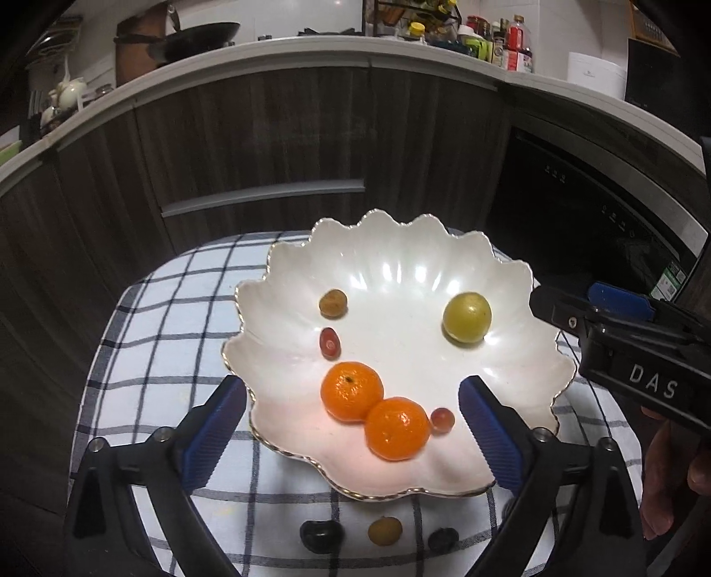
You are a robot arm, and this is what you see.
Question: To close the gap between the small red fruit at (x=442, y=419) and the red grape at (x=330, y=342) by moving only the small red fruit at (x=442, y=419), which way should the arm slide it in the image, left or right?
Answer: left

Question: If the dark fruit at (x=321, y=535) were put where the small red fruit at (x=442, y=419) is and the small red fruit at (x=442, y=419) where the dark fruit at (x=321, y=535) is, would the small red fruit at (x=442, y=419) be moving away from the camera?
Answer: no

Question: If every pixel's x is replaced by image width minus x, does the small red fruit at (x=442, y=419) then sit to the right or left of the brown fruit at (x=333, y=303)?
Answer: left

Question: Suppose the image is mirrored across its vertical midline. Is the scalloped bowl at (x=511, y=284) then left or right of centre?
Answer: left

Question: If the image is covered over from the bottom upward, is the dark fruit at (x=321, y=535) hidden before the brown fruit at (x=333, y=303)?
Answer: yes

